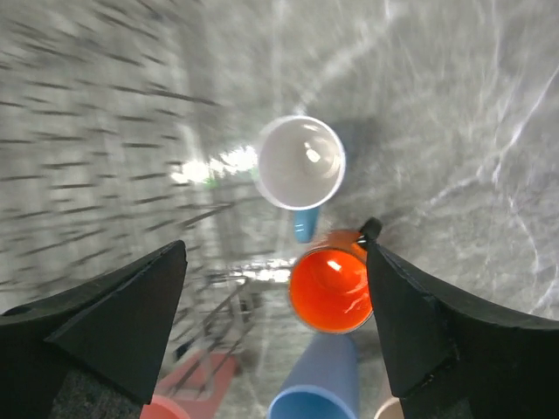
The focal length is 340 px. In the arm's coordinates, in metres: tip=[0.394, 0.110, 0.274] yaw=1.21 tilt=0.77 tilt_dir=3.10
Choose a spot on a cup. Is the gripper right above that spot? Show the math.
Cup: pixel (313, 172)
Going straight down, the gripper lands at: (350, 190)
Error right in the picture: about -0.039 m
Error up in the picture: about 0.022 m
Picture right, in the arm's axes = (cos(yaw), sin(yaw)) = (cos(1.21), sin(1.21)) = (0.353, 0.936)
Picture up, in the arm's axes = (-sin(yaw), cos(yaw)) = (-0.936, 0.353)
Move = error right * picture right + error up * picture up = -0.039 * (0.353, 0.936) + 0.022 * (-0.936, 0.353) = (-0.034, -0.029) m
Target = tip + move = (0.394, 0.110) + (-0.034, -0.029) = (0.360, 0.081) m
Length of the move = sqrt((-0.034)^2 + (-0.029)^2) = 0.045 m
Lined up (within 0.02 m)? 0.045 >= 0.02, so no
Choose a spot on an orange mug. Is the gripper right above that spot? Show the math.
Orange mug: pixel (328, 288)
Going straight down, the gripper lands at: (350, 190)
Error right in the picture: about -0.021 m
Error up in the picture: about -0.116 m
Picture right, in the arm's axes = (cos(yaw), sin(yaw)) = (cos(1.21), sin(1.21)) = (0.353, 0.936)
Picture up, in the arm's axes = (-sin(yaw), cos(yaw)) = (-0.936, 0.353)
Move = error right * picture right + error up * picture up = -0.021 * (0.353, 0.936) + (-0.116) * (-0.936, 0.353) = (0.101, -0.061) m
Target = tip + move = (0.394, 0.110) + (0.101, -0.061) = (0.495, 0.049) m
Length of the move = sqrt(0.101^2 + (-0.061)^2) = 0.118 m
Lined up (within 0.02 m)? 0.118 >= 0.02, so no
